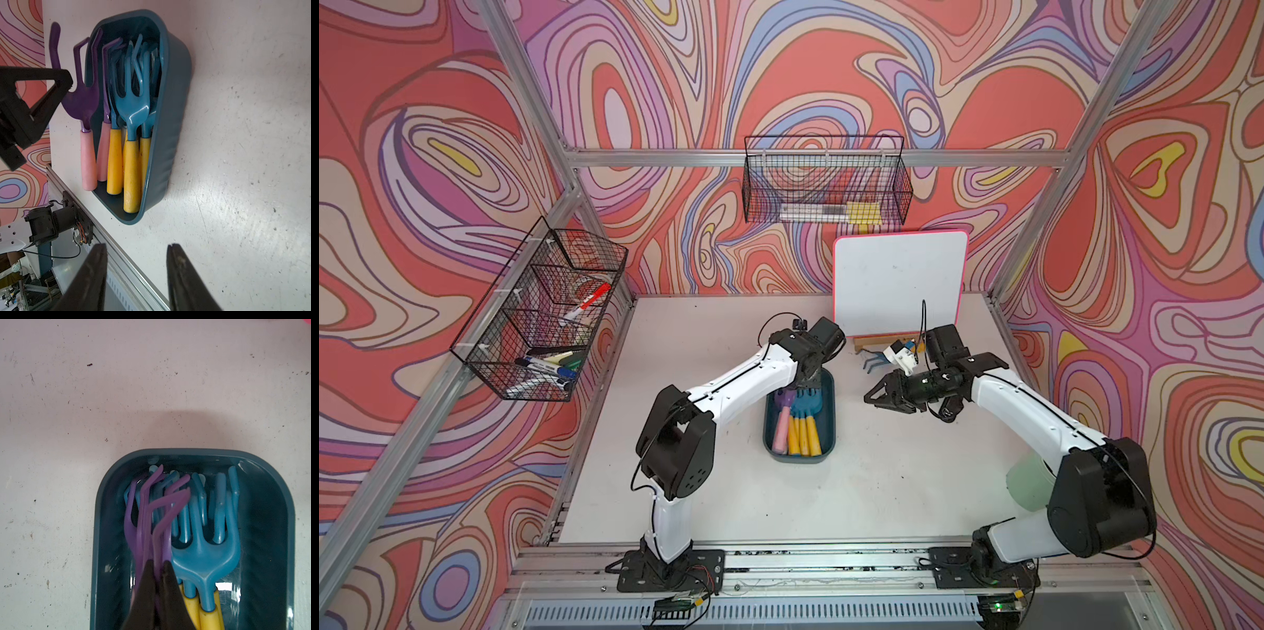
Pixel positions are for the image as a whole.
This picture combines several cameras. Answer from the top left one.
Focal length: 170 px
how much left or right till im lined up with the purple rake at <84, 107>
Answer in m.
Looks like 0.079 m left.
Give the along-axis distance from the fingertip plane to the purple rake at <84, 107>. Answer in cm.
The purple rake at <84, 107> is 18.0 cm ahead.
